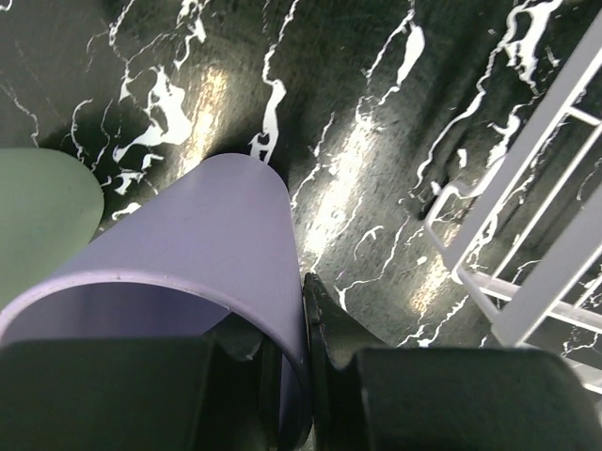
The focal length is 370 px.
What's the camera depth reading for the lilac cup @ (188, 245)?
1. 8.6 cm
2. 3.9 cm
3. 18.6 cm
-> 1. 8.6 cm
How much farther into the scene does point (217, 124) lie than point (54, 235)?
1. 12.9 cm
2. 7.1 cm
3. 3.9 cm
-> 3. 3.9 cm
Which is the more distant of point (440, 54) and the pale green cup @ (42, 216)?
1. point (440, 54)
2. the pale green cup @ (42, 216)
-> 1. point (440, 54)
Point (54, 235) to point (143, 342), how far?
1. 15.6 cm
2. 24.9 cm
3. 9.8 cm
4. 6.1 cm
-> 1. 15.6 cm
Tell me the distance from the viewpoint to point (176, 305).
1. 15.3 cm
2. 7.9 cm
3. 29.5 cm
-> 1. 15.3 cm
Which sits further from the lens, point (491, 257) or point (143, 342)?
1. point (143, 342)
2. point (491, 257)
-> 2. point (491, 257)
